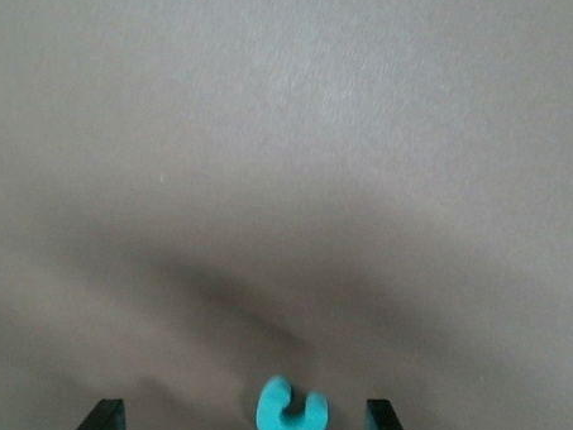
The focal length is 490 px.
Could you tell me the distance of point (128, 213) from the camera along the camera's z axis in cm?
17.0

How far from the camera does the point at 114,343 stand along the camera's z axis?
17.6 cm

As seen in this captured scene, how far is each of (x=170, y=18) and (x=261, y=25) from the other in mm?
30

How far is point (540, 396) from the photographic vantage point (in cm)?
17.1

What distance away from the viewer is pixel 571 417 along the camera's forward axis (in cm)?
17.1

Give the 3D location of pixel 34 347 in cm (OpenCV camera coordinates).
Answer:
(-9.3, 4.9, 17.7)

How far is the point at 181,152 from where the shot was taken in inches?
6.58

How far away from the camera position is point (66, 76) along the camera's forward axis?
16.6cm

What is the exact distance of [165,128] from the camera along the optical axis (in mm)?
166

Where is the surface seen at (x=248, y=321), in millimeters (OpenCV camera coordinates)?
(-14, 38, 173)

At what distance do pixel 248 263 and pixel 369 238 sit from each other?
0.043m

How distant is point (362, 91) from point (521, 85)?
0.051 metres

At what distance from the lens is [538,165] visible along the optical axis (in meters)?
0.163

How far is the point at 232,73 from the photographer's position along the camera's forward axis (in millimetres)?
164

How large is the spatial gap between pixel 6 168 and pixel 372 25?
0.134 m

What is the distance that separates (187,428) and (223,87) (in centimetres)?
12.3

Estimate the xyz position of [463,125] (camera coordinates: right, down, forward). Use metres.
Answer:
(0.058, -0.029, 0.162)

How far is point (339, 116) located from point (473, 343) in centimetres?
9.1
